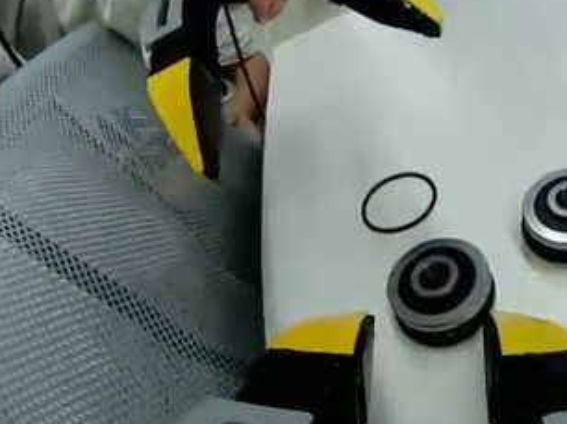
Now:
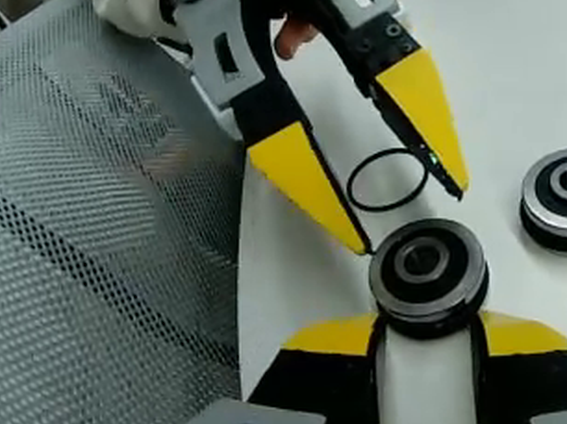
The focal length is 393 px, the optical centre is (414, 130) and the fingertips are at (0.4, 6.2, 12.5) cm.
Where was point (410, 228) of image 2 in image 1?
[423, 247]
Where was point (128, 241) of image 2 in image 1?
[157, 269]
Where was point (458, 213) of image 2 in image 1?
[465, 232]
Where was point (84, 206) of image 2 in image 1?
[113, 237]
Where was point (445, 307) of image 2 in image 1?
[457, 318]
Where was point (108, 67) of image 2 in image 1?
[122, 100]
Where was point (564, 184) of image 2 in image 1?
[560, 202]
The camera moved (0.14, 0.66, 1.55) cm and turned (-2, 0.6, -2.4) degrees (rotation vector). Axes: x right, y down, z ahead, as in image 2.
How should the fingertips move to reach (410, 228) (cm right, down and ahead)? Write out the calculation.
In image 1: (423, 247)
Lens distortion: small
With the camera's turn undone = (423, 247) rotated by (2, -0.6, 2.4) degrees = (414, 232)
Parallax in x = 414 - 410 = 4 px, too small to triangulate
Depth by eye ≈ 14.5 cm
Right of the camera = (x - centre x) × depth / focal length = (410 - 414) × 14.5 / 393 = -0.1 cm
Down from the camera = (y - centre y) × depth / focal length = (228 - 130) × 14.5 / 393 = 3.6 cm
From the fingertips = (right, down, depth) - fingertips = (-0.1, 3.6, 14.5) - (0.4, 6.2, 12.5) = (-0.5, -2.6, 2.0) cm
Would the fingertips close on that exact spot? no
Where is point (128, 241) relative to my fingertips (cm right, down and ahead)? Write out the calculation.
In image 1: (157, 269)
Lens distortion: too large to triangulate
Depth by eye ≈ 15.3 cm
Right of the camera ≈ -14.4 cm
Down from the camera ≈ 5.6 cm
From the fingertips = (right, down, depth) - fingertips = (-14.4, 5.6, 15.3) - (0.4, 6.2, 12.5) = (-14.8, -0.6, 2.8) cm
Would the fingertips close on that exact spot? no
